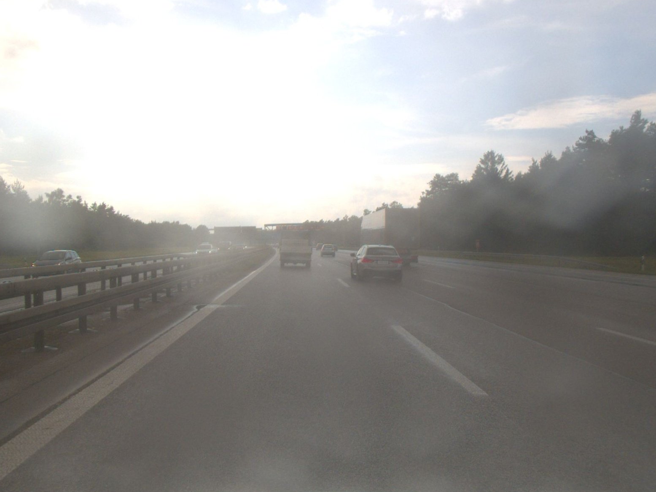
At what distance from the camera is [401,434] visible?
564cm

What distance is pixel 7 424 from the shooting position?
18.6 feet

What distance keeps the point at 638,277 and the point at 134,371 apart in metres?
38.8

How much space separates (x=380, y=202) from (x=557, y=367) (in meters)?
40.0

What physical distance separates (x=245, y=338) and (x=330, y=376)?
10.7 ft

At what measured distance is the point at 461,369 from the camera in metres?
8.50

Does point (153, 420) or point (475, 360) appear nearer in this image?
point (153, 420)

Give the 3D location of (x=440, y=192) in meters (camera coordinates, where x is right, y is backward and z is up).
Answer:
(7.97, -48.29, 3.59)

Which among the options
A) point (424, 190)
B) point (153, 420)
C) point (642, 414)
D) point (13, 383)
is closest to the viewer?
point (153, 420)

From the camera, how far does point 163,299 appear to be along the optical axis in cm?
1875

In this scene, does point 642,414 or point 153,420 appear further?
point 642,414

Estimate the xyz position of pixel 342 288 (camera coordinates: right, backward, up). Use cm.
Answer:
(55, -2616, -154)

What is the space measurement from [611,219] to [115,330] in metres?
69.9

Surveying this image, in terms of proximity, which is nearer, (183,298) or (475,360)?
(475,360)

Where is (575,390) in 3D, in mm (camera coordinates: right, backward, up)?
(2617, -7290, -1459)

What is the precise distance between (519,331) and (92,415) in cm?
824

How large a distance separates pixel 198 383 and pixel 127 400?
3.48ft

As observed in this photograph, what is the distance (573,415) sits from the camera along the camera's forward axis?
6271 millimetres

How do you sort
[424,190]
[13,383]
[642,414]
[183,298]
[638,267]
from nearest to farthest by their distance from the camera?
[642,414] < [13,383] < [183,298] < [638,267] < [424,190]

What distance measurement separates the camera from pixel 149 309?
1558 cm

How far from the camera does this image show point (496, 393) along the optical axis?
7.18 meters

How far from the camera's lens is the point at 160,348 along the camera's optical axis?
32.6 ft

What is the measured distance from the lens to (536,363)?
9.03 meters
